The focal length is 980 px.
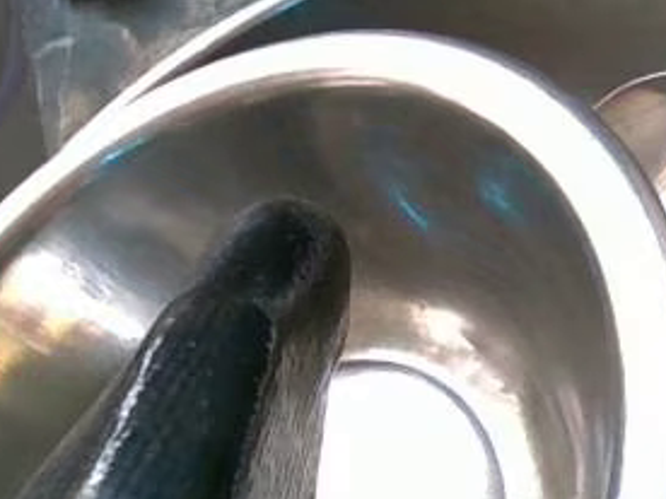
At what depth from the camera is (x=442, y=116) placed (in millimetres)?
124

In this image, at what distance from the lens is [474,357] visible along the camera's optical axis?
5.62 inches

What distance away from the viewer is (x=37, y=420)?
161 millimetres

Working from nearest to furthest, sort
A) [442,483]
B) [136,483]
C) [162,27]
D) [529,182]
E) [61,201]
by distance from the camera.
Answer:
1. [136,483]
2. [529,182]
3. [442,483]
4. [61,201]
5. [162,27]

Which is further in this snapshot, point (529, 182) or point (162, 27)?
point (162, 27)

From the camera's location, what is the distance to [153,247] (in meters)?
0.161

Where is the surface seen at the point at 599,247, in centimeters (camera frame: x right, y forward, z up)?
(2.8, 9.9, 0.0)

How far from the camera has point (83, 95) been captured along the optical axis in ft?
0.880

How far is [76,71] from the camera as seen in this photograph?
0.906 feet

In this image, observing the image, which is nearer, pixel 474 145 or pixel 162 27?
pixel 474 145

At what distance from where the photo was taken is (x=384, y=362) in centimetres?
15.1

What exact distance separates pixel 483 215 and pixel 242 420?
7.2 centimetres

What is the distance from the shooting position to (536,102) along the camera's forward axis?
0.371 ft

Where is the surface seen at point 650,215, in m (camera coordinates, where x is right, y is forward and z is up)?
(0.033, 0.098, 0.004)

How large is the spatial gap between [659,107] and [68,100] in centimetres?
17.2

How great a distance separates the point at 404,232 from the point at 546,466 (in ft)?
0.129

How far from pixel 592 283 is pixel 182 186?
3.04 inches

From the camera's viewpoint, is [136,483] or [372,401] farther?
[372,401]

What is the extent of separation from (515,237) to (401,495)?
4.3cm

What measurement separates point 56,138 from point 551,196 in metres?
0.185

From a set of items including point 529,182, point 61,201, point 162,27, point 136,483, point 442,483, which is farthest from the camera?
point 162,27

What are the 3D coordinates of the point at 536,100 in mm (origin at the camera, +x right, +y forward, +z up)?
(24, 113, 18)

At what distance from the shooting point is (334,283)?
93mm
